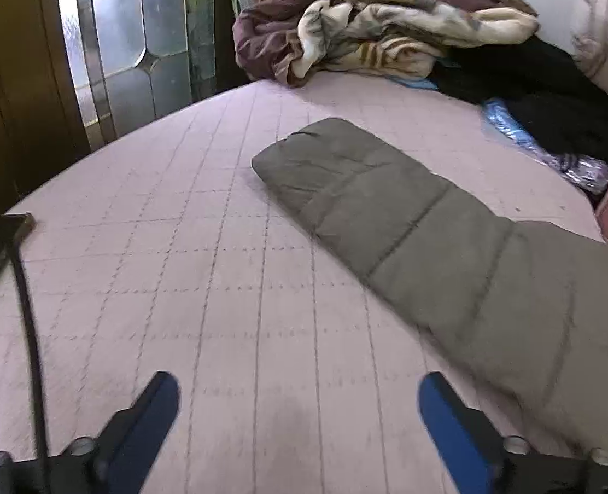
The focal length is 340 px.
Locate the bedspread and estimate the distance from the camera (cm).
(192,257), 22.9 centimeters

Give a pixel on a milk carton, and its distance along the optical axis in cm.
I can't see the milk carton here.

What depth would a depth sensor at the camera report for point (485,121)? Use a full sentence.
The distance between the lens and point (485,121) is 44.0 centimeters.

